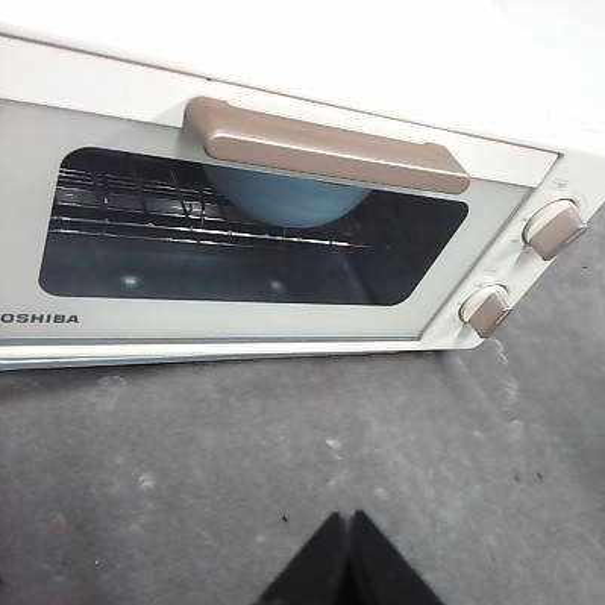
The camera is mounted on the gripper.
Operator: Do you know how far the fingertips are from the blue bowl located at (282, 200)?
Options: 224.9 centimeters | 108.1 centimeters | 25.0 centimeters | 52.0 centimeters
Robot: 25.0 centimeters
